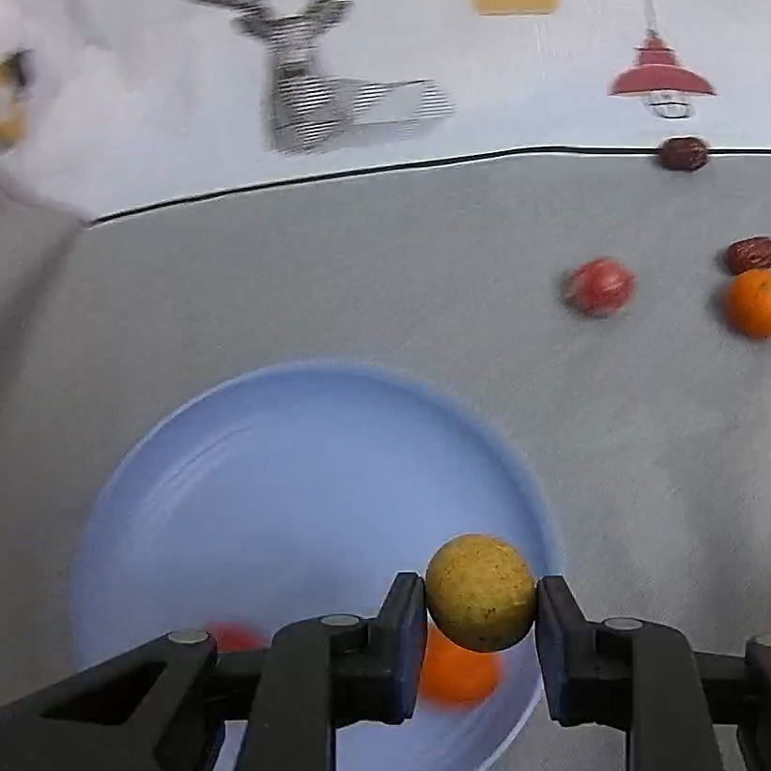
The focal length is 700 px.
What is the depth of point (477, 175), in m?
0.404
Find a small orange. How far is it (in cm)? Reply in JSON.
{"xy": [454, 674], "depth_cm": 24.2}
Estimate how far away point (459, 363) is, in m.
0.341
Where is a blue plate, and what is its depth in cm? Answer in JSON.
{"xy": [286, 492], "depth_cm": 29.3}
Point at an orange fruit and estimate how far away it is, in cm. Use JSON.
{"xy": [762, 301], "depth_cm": 34.0}
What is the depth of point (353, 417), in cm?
30.5
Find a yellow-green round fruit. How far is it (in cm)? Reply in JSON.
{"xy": [480, 585], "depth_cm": 13.8}
